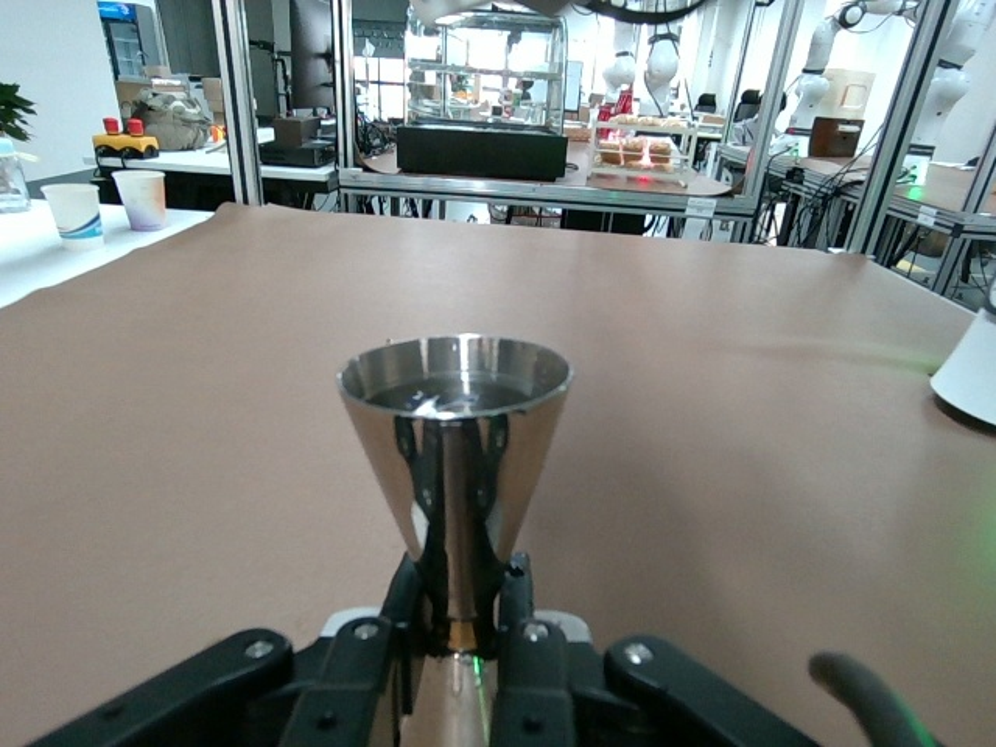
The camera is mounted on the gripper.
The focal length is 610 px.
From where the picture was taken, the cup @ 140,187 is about 0.972 m away.
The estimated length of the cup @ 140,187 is 0.096 m.
